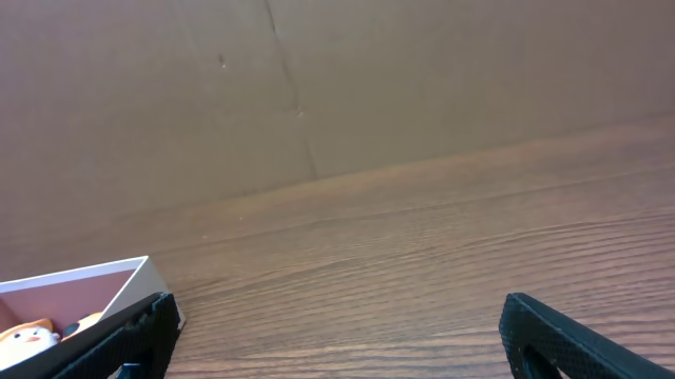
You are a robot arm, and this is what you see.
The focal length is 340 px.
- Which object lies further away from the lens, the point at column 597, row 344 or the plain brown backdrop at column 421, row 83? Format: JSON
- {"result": "plain brown backdrop at column 421, row 83"}
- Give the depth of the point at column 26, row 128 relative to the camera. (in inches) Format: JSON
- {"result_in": 24.4}
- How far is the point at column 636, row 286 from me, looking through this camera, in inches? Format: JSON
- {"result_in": 11.3}
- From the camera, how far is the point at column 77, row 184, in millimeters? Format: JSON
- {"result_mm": 668}
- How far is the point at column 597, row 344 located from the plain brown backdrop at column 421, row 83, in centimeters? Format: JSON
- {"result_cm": 53.9}
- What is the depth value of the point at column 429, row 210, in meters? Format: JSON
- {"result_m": 0.465}
